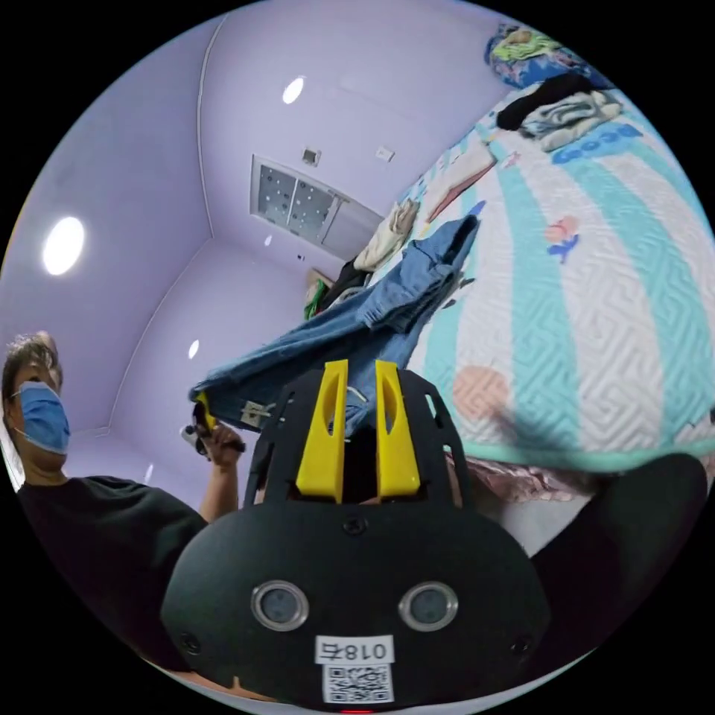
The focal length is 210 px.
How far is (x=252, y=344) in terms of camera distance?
2504 mm

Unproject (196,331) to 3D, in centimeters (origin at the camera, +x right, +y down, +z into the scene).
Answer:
(-210.4, -43.8, 221.2)

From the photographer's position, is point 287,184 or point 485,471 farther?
point 287,184

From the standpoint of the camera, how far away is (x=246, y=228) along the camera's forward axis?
7.267 ft

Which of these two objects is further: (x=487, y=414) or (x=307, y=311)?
(x=307, y=311)

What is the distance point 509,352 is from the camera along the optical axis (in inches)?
6.97

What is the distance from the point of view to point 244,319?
8.267 ft

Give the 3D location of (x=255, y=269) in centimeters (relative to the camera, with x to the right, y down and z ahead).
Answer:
(-154.2, -139.9, 269.8)

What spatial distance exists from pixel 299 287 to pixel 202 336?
1.520m

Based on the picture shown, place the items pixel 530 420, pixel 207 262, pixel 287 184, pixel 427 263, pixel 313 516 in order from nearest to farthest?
pixel 313 516 → pixel 530 420 → pixel 427 263 → pixel 287 184 → pixel 207 262

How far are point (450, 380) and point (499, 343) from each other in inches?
3.03

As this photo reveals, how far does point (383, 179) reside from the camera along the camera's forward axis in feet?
4.123

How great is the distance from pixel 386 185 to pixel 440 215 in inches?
48.68

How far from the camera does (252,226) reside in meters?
2.172

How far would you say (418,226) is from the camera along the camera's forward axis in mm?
659

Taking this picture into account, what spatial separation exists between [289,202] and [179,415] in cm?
271.2

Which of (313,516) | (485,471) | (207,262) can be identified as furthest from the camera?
(207,262)

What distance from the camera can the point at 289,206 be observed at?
5.819 ft

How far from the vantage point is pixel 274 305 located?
8.920ft

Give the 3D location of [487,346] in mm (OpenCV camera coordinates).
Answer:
(139, -20, 205)

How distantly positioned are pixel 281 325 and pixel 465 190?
104.74 inches

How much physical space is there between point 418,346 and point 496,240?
0.216 metres

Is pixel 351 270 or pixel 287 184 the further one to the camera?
pixel 287 184
